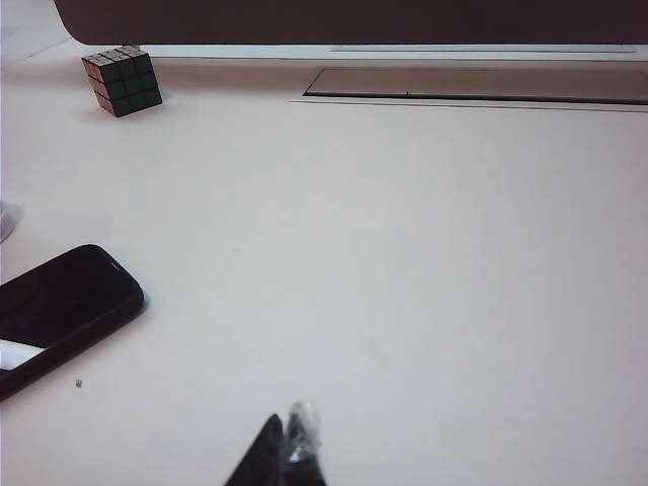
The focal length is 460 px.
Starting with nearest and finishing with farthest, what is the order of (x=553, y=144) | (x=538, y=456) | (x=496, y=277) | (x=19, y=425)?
(x=538, y=456)
(x=19, y=425)
(x=496, y=277)
(x=553, y=144)

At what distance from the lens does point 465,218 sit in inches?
13.27

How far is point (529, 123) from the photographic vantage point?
45.3cm

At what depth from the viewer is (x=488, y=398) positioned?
222 millimetres

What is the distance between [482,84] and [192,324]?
43.9cm

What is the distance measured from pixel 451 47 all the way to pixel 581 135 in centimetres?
27.2

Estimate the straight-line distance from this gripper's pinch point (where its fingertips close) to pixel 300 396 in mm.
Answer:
140

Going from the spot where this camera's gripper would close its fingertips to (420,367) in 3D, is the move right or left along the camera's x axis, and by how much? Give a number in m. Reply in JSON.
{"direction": "right", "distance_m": 0.056}

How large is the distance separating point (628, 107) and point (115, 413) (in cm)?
51.8

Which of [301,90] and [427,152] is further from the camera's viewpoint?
[301,90]

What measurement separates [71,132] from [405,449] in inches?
19.27

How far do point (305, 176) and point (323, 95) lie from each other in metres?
0.190

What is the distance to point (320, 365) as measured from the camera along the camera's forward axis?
0.243 m

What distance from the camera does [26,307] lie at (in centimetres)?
27.9

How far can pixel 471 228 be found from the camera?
1.075 feet

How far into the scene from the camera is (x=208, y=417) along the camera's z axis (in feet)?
0.734

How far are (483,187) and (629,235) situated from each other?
0.105 meters

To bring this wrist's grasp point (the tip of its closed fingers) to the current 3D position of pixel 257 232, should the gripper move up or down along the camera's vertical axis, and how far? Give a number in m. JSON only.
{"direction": "up", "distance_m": 0.044}

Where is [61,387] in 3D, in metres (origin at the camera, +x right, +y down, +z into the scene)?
(-0.141, 0.077, 0.243)

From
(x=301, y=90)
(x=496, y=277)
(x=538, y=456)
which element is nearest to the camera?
(x=538, y=456)

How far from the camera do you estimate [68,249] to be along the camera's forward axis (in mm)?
340

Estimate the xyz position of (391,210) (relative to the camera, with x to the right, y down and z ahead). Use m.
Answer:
(0.047, -0.024, 0.351)

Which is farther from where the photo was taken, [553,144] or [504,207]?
[553,144]

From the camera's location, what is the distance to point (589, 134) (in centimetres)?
42.8

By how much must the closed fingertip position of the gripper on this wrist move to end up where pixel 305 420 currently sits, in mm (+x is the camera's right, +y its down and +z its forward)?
(-3, 48, 123)

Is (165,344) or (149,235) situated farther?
(149,235)

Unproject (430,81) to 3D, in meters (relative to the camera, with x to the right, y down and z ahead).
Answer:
(0.123, -0.194, 0.561)
